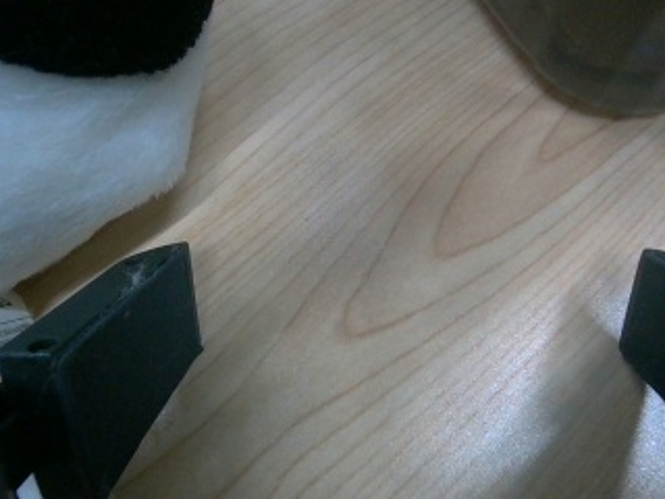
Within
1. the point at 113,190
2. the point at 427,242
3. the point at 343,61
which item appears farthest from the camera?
the point at 343,61

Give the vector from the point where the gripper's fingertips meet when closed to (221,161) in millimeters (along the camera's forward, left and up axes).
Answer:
(6, 47, 30)

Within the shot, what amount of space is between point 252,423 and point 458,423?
0.041 m

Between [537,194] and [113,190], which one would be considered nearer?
[113,190]

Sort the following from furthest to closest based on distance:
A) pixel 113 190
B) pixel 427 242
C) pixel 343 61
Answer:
1. pixel 343 61
2. pixel 427 242
3. pixel 113 190

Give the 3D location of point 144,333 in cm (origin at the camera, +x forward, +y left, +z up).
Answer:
(7.2, 2.9, -1.3)

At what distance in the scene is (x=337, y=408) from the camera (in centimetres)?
9.1

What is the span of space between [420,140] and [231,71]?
2.30 inches

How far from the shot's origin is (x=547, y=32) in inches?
5.11

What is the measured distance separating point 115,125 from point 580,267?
9.8 cm

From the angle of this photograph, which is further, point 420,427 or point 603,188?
point 603,188

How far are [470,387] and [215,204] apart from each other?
0.073 m

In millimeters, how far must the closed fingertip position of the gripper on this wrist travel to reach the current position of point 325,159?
37

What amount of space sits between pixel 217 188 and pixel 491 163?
7.0cm

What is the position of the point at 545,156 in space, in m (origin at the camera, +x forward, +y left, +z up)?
(0.113, -0.056, 0.024)

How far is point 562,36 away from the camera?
12.9 cm

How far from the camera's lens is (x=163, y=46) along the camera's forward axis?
0.072 meters

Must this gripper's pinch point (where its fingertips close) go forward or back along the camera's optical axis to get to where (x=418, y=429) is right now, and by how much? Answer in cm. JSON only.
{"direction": "back", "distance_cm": 2.5}

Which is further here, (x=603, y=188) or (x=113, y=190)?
(x=603, y=188)

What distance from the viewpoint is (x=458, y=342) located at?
0.310 feet

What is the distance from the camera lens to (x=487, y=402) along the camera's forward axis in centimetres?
8.9

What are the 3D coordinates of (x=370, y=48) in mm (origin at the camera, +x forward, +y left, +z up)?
(133, -12, 59)

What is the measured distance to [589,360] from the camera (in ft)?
0.298

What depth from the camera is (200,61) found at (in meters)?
0.088

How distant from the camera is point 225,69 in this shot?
0.132 meters

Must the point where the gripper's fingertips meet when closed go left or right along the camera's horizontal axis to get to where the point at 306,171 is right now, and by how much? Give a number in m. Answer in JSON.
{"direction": "left", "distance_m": 0.025}
